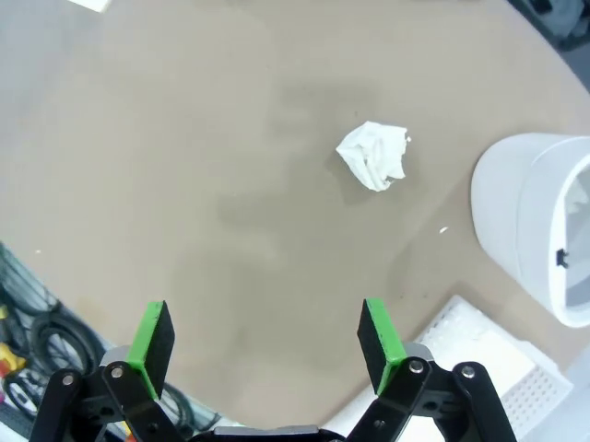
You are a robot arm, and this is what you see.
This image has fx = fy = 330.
Operator: Compute the depth of the surface at (49, 295) in camera coordinates.
Robot: 54.2 cm
Operator: Distance between the surface at (232, 320) and the surface at (49, 295) please
Robot: 47.5 cm
Operator: How far away does the surface at (232, 320) sit from the point where this was shot?
Robot: 35.0 cm
Operator: Are the camera and the surface at (112, 155) separated by more than 20 cm?
Robot: yes
Operator: What depth does the camera see the surface at (466, 341) at?
Robot: 32.2 cm
